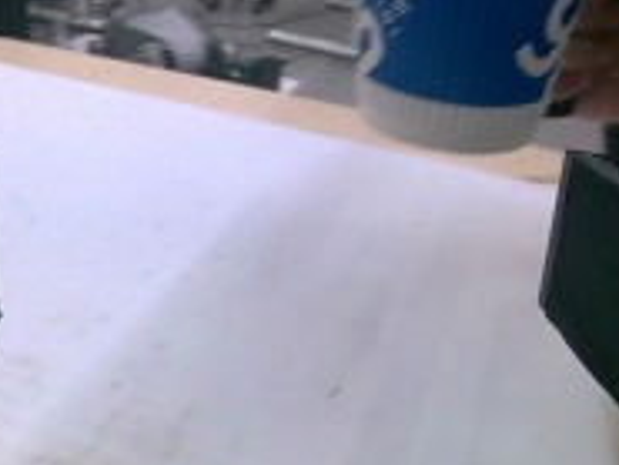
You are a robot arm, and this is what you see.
Which of point x=443, y=8 and point x=603, y=339 is at the front, depth-wise? point x=603, y=339
Which of point x=189, y=383 and point x=526, y=232 is at the front, depth-wise? point x=189, y=383
Which of point x=383, y=165 and point x=406, y=125 is at the front, depth-wise? point x=406, y=125
Estimate the camera's range to point x=229, y=189. 46.6 centimeters
What's the 3D distance point x=443, y=8 to point x=526, y=232? 29.4 centimeters
